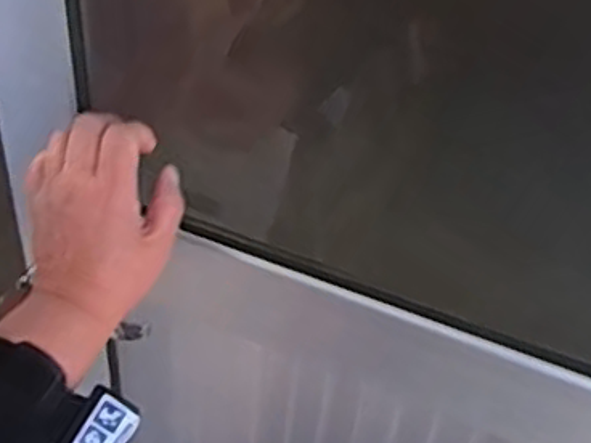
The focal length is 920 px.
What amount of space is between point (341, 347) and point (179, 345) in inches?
6.24

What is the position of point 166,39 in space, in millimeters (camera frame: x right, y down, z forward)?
(-100, -140, 709)

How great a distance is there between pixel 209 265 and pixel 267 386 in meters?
0.118

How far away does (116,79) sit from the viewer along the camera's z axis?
646mm

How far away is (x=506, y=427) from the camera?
65.2cm

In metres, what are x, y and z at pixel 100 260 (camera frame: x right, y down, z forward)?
(-0.117, 0.024, 0.546)

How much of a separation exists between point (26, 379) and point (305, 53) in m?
0.606

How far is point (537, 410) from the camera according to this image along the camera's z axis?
2.067 ft

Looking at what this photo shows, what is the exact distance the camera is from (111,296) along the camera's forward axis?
55.5 cm

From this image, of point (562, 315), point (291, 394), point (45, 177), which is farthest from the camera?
point (562, 315)

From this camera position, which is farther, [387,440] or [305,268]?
[387,440]

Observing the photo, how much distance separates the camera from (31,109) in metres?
0.653

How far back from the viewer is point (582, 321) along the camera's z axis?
1128mm

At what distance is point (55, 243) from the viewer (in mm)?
554

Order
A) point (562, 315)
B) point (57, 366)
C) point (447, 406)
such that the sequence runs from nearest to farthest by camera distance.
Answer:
point (57, 366)
point (447, 406)
point (562, 315)

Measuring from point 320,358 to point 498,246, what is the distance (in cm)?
51.7

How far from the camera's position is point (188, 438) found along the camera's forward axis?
0.851 m

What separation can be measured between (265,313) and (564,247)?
0.551 metres

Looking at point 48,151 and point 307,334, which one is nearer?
point 48,151

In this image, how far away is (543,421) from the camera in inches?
24.94

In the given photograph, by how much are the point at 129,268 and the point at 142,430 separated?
1.228 ft

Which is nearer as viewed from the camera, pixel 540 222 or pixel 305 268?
pixel 305 268

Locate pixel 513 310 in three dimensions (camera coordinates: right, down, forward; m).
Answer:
(0.271, 0.112, 1.163)
